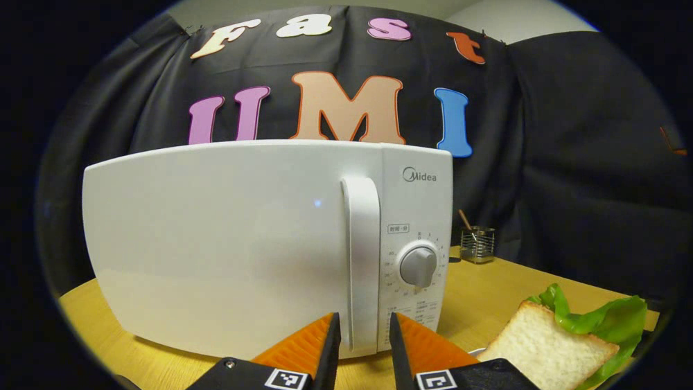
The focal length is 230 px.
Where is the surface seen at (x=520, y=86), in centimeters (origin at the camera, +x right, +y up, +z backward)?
(79.2, 63.2, -68.3)

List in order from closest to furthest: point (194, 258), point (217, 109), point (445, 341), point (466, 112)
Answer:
point (445, 341) → point (194, 258) → point (217, 109) → point (466, 112)

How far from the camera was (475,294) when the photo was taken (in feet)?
1.025

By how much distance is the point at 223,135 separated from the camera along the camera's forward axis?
57.5cm

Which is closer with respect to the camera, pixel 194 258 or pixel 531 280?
pixel 194 258

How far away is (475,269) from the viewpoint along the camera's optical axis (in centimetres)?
44.7

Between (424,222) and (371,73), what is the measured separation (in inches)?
25.68

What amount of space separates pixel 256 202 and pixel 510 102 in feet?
3.383

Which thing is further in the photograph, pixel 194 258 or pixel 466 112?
pixel 466 112

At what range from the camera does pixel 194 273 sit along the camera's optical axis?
13.6cm

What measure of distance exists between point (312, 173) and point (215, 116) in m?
0.637

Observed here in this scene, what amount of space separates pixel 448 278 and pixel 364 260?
0.381m

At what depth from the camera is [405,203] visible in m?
0.169

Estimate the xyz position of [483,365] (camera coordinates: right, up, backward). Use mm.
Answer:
(54, -76, -49)

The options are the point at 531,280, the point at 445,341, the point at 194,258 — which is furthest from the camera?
the point at 531,280

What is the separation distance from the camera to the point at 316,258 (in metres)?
0.155

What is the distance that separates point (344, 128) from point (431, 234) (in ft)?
1.630

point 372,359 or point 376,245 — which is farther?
point 372,359

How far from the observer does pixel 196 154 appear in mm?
136

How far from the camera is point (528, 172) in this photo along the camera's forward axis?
0.679m

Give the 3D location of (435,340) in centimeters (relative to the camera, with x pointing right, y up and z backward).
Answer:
(4.6, -8.7, -8.6)

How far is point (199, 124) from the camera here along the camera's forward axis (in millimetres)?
569

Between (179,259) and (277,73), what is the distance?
0.683m
